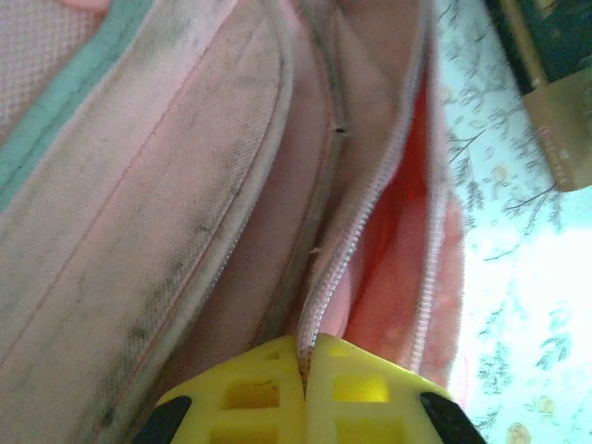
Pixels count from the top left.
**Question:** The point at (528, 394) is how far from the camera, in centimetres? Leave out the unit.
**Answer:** 19.7

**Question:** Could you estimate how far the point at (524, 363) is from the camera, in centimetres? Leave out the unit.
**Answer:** 19.8

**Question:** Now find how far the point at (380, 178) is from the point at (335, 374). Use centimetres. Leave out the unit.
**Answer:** 5.0

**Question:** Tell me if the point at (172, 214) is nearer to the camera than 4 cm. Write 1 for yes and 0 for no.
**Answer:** 0

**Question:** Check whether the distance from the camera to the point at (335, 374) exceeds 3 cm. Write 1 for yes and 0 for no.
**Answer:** 1

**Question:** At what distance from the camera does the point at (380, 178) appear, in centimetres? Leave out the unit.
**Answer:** 9.5

